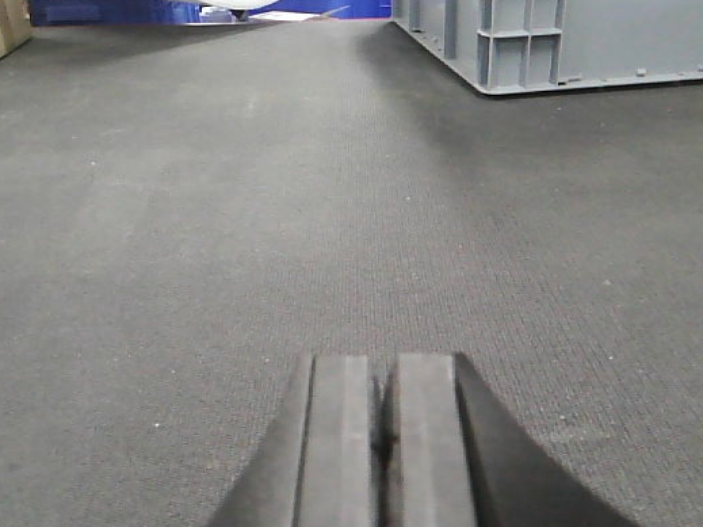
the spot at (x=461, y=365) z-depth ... 10.1 cm
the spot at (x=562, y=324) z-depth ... 38.2 cm
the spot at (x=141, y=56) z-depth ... 105.1 cm
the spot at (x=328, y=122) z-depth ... 72.0 cm
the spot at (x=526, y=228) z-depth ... 48.7 cm
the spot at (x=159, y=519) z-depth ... 27.7 cm
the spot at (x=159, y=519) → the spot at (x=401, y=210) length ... 30.4 cm
